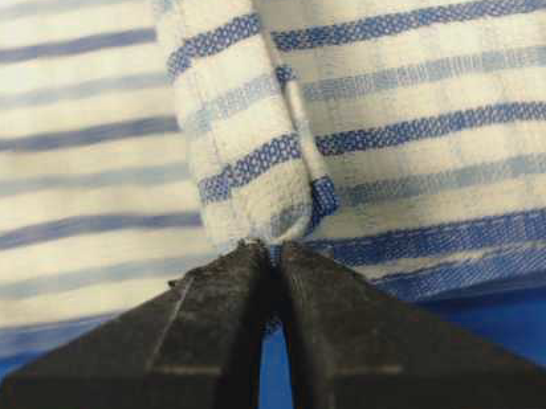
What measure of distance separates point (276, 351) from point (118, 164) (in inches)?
2.35

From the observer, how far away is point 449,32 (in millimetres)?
212

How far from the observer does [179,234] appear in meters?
0.207

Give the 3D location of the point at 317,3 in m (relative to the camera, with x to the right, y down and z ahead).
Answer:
(0.011, -0.050, 0.214)

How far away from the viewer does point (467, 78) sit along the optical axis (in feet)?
0.684

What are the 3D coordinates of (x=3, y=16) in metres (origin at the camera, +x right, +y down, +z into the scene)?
(-0.069, -0.048, 0.220)

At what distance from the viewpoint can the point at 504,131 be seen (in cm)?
20.6

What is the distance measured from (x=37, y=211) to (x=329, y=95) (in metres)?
0.075

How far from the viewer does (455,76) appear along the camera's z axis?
0.685 feet

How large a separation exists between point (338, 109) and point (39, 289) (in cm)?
8.3

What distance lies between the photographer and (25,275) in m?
0.203

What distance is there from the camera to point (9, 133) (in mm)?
213

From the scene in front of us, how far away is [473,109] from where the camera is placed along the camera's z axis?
0.206m

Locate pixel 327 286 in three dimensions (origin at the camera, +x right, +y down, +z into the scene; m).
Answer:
(0.008, 0.012, 0.121)

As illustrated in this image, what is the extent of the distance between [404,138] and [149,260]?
0.067 m

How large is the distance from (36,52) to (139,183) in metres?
0.044

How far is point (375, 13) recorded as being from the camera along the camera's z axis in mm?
213

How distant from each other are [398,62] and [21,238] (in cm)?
10.0
